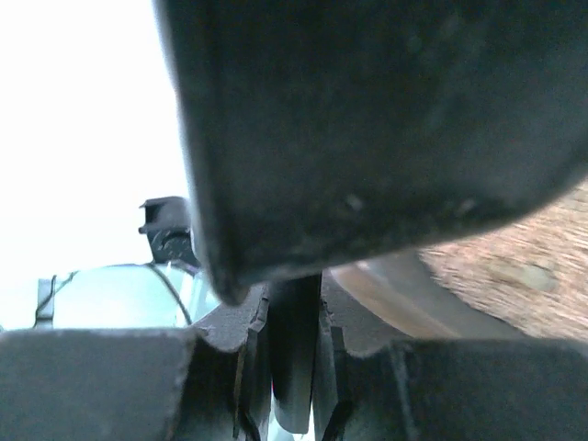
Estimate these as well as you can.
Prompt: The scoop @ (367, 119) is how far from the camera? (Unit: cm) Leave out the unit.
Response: 5.5

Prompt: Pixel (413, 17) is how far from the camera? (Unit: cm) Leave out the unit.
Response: 4.8

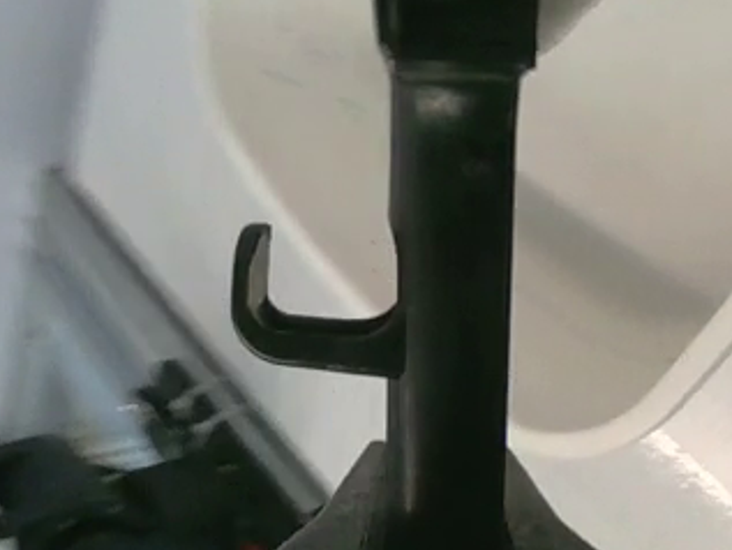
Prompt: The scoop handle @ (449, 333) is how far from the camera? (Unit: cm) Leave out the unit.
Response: 9.0

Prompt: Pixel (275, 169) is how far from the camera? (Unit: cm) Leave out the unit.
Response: 38.3

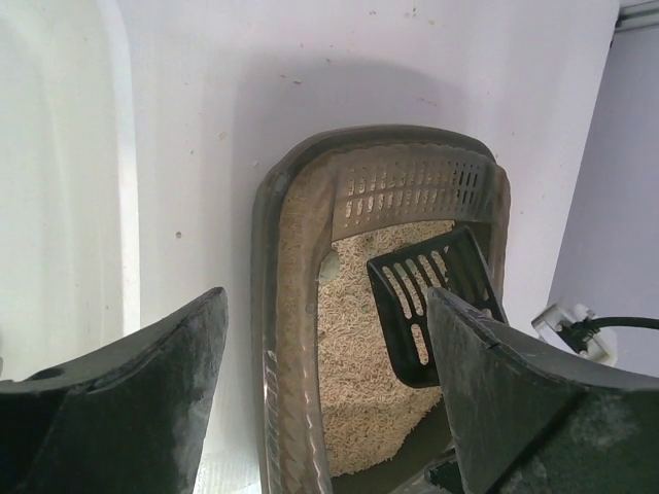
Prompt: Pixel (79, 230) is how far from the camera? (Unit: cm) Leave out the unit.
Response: 23.7

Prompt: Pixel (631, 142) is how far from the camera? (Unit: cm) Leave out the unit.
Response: 64.1

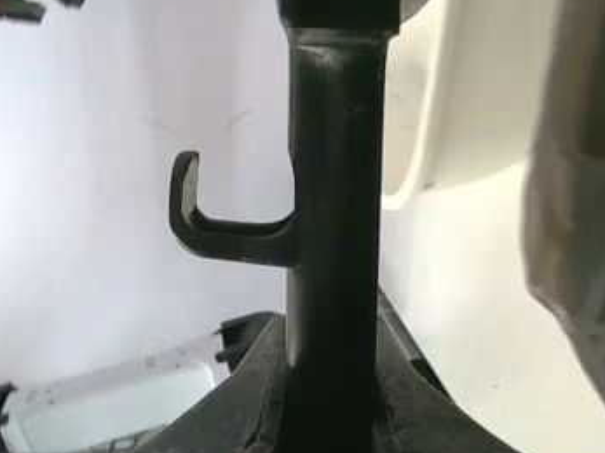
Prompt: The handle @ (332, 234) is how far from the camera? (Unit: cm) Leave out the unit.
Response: 9.2

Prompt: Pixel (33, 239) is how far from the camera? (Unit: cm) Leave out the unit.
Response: 86.3

